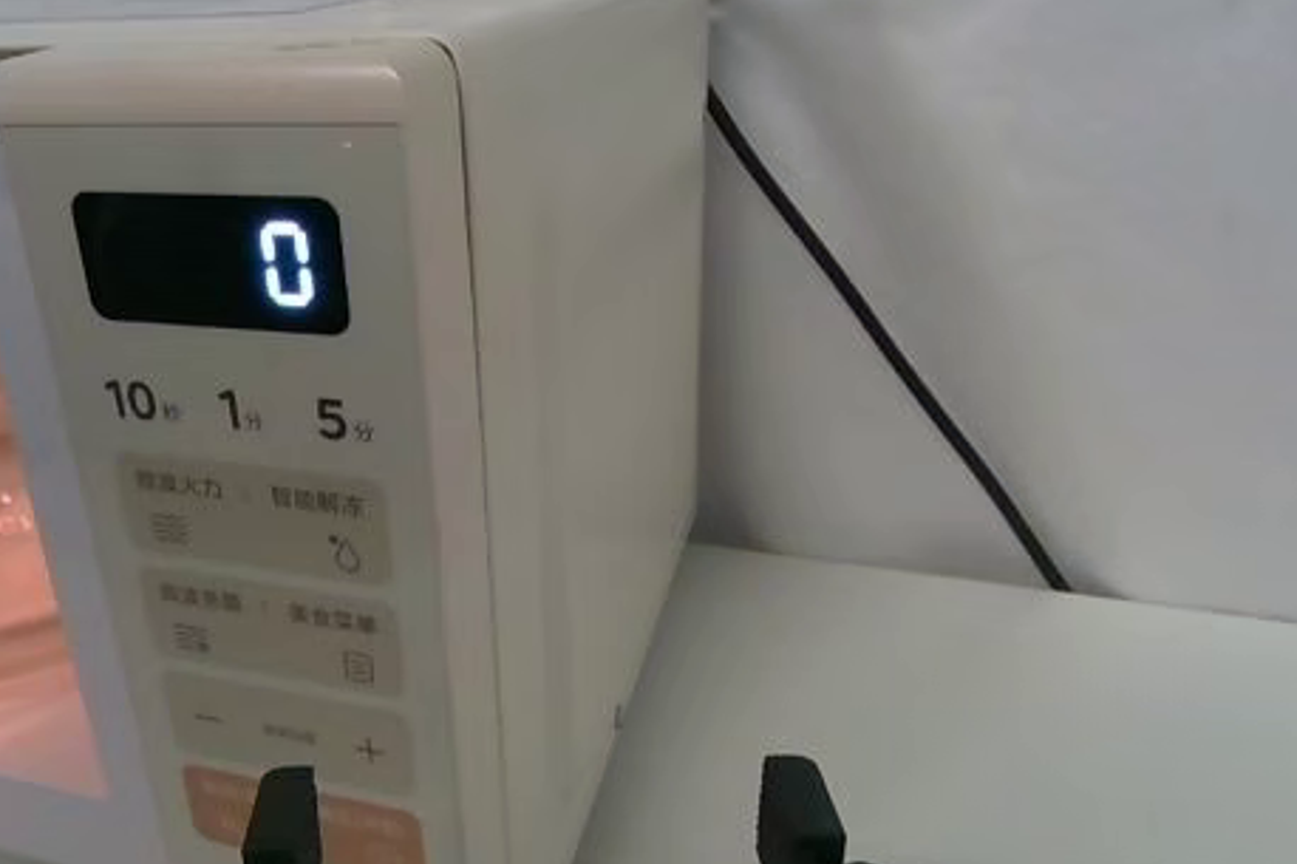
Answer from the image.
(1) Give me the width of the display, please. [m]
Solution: 0.023
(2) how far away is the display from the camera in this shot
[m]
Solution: 0.193
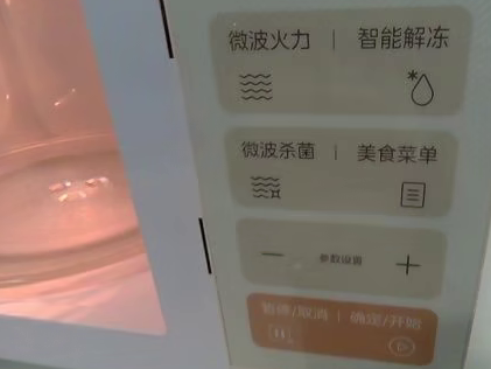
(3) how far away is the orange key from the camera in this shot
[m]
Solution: 0.144
